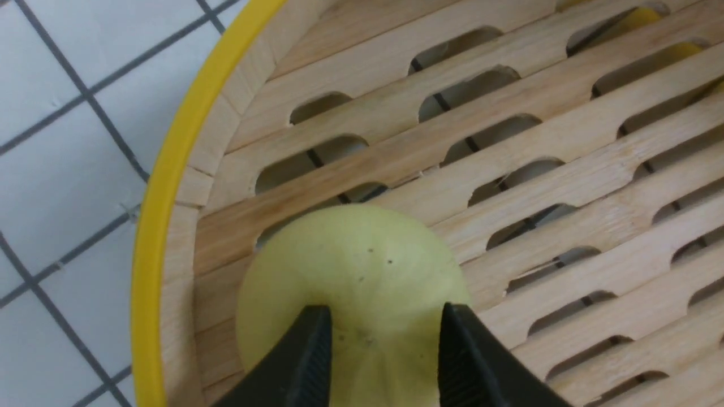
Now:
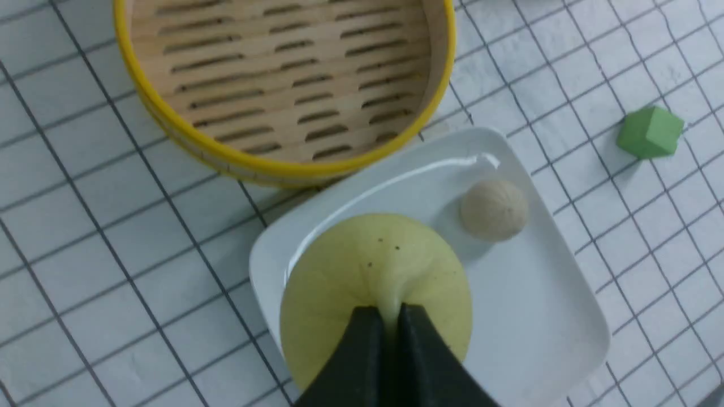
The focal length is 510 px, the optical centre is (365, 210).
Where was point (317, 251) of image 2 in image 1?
moved
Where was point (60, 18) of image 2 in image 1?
[58, 327]
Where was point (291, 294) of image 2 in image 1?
moved
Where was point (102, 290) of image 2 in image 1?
out of view
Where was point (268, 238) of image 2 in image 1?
out of view
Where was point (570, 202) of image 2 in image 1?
out of view
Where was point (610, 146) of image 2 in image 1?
out of view
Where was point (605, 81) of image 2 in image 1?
out of view
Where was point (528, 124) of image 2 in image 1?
out of view
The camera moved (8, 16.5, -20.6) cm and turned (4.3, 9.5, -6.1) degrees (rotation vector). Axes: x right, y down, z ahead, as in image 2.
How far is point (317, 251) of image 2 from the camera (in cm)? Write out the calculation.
Match in image 1: it moved, so can't triangulate
Estimated depth ≈ 12.2 cm
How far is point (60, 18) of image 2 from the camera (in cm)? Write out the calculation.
Match in image 1: (58, 327)
Lens distortion: small
With the camera's turn undone = (58, 327) rotated by (-4.3, -9.5, 6.1) degrees = (-94, 343)
Parallax in y = 343 - 18 = 325 px
Pixels from centre = 343 - 210 = 133 px
Depth = (focal length · move down - pixels from centre · move ahead) / parallax = (510 · 16.5 - 133 · (-20.6)) / 325 = (8415 - (-2739.8)) / 325 = 11154.8 / 325 = 34.3 cm
